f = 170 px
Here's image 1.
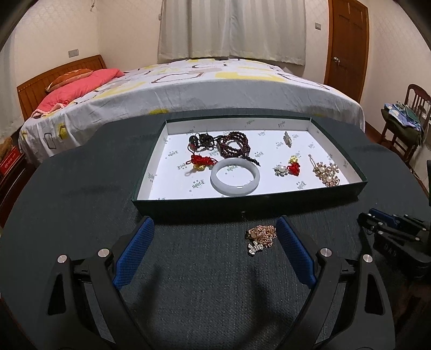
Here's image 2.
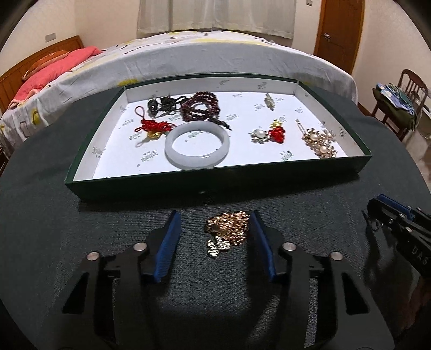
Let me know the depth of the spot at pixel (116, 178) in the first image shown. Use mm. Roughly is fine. about 244 mm
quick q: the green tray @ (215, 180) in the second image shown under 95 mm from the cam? no
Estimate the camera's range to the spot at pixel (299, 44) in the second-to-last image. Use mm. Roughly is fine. about 1274 mm
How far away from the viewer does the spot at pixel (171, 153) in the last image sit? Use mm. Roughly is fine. about 159 mm
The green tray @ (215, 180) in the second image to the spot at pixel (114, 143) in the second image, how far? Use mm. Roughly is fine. about 147 mm
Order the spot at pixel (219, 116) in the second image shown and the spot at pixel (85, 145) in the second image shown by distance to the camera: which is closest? the spot at pixel (85, 145) in the second image shown
